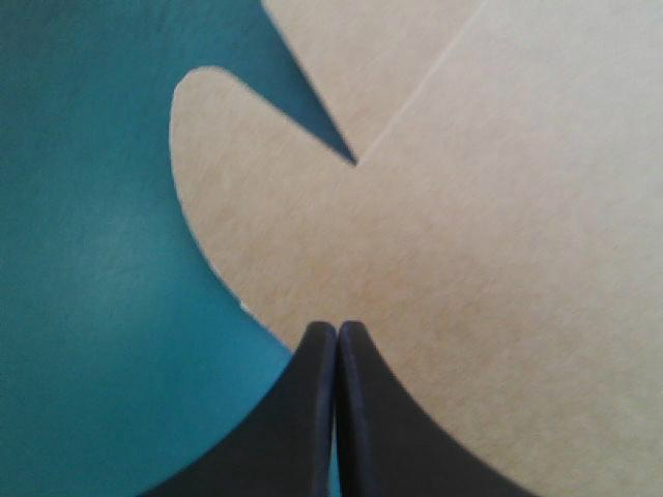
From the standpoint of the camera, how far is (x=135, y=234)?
0.919ft

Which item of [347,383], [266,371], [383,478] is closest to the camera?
[383,478]

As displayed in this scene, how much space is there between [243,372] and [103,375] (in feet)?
0.26

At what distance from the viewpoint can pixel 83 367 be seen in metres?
0.28

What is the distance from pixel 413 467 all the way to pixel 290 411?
0.02 meters

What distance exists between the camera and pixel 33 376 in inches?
11.10

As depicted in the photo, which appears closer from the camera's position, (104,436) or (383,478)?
(383,478)

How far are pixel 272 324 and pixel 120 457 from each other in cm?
10.7

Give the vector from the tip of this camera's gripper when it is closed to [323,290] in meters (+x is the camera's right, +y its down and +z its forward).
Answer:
(-0.005, 0.001, 0.132)

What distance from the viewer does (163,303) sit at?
0.27 metres

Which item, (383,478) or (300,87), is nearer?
(383,478)

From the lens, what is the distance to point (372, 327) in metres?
0.25

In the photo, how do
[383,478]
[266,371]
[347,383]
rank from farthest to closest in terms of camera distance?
[266,371] > [347,383] > [383,478]

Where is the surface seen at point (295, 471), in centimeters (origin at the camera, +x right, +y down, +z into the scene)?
(-0.4, 3.1, 6.4)

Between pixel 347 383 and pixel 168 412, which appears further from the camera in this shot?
pixel 168 412

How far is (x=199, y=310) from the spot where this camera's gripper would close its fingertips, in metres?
0.16

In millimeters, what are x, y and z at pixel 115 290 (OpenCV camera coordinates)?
(-117, 36, 279)

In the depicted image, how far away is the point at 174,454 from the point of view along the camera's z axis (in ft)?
0.86

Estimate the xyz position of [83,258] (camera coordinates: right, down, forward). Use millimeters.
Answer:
(-136, 19, 284)

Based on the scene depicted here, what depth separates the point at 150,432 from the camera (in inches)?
10.52

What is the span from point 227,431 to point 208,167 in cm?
13.7

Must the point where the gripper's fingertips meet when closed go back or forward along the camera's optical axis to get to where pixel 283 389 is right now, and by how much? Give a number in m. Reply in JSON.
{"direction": "back", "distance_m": 0.035}

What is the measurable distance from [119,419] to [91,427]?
1.7cm

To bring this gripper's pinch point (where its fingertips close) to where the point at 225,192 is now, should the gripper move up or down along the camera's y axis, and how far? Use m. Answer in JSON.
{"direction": "up", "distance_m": 0.049}

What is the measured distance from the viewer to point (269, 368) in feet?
0.85

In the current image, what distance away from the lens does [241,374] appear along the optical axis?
261 millimetres

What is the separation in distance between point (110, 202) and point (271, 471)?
0.827 feet
